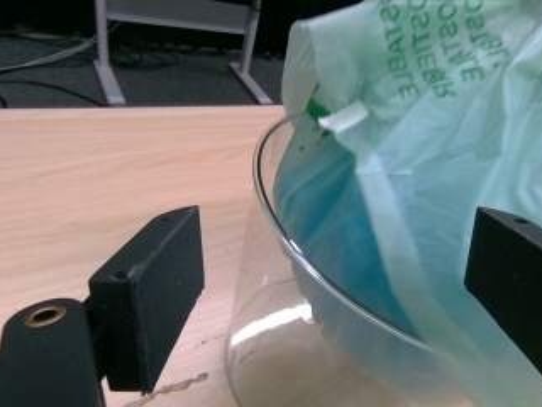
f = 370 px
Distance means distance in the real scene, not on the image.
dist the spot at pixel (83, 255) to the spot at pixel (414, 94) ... 10.3 in.
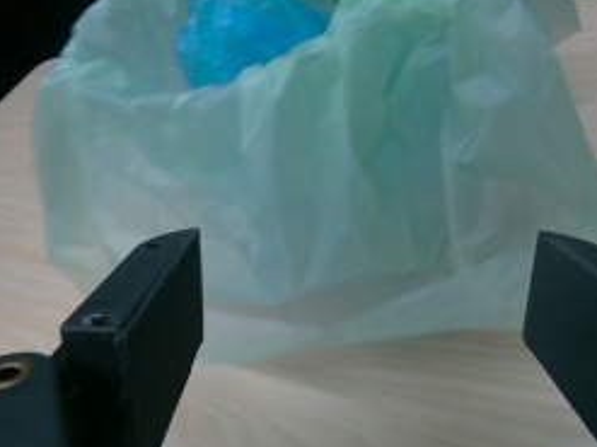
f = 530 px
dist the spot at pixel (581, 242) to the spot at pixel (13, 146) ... 22.9 in.
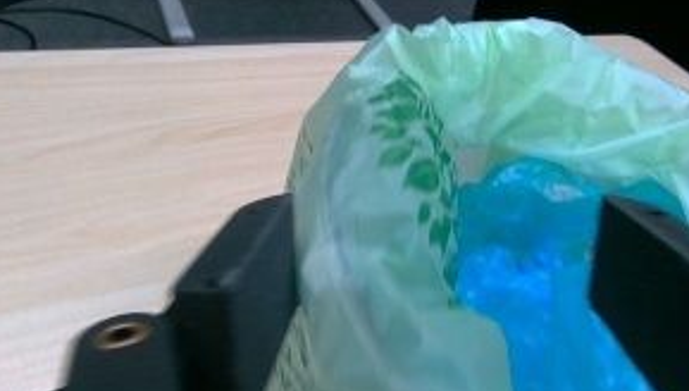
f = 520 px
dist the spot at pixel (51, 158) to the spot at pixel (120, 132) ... 1.7 in.
